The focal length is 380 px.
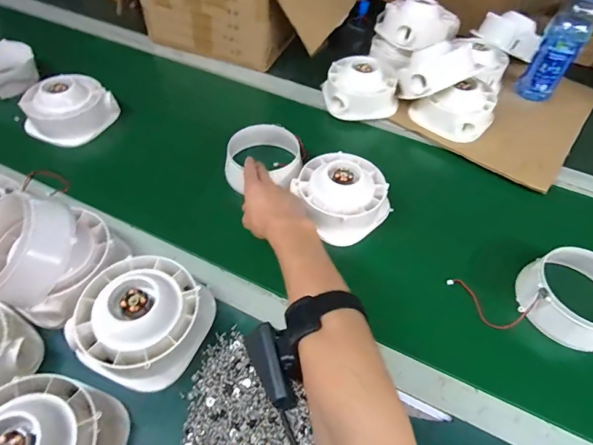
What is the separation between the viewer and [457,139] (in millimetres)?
669

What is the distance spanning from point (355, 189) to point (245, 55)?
16.75 inches

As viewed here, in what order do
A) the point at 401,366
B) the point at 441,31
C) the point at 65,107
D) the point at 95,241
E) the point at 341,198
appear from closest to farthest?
1. the point at 401,366
2. the point at 95,241
3. the point at 341,198
4. the point at 65,107
5. the point at 441,31

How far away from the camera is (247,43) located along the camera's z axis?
76.1 cm

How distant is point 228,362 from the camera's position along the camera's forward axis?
42.8 cm

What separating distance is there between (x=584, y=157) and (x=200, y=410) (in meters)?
1.024

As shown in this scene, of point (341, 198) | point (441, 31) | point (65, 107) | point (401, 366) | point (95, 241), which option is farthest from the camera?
point (441, 31)

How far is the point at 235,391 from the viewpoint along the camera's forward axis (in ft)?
1.326

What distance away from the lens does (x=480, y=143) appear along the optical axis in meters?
0.697

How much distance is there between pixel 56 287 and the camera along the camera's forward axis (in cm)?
42.8

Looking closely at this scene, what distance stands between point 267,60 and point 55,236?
1.808 feet

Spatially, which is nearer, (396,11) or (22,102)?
(22,102)

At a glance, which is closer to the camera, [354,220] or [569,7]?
[354,220]

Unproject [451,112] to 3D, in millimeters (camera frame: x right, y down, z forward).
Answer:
(270, -192, 658)

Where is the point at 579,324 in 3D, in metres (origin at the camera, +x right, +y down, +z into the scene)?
(0.337, 0.122, 0.450)

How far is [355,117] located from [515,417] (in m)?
0.514

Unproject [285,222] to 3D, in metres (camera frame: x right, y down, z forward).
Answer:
(-0.012, 0.000, 0.407)

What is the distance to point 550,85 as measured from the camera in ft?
2.387

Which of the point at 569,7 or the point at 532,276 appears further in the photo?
the point at 569,7

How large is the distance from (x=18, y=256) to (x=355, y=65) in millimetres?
593

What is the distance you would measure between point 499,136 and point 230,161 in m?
0.506

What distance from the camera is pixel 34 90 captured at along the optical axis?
0.653 metres

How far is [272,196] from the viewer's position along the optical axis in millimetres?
450
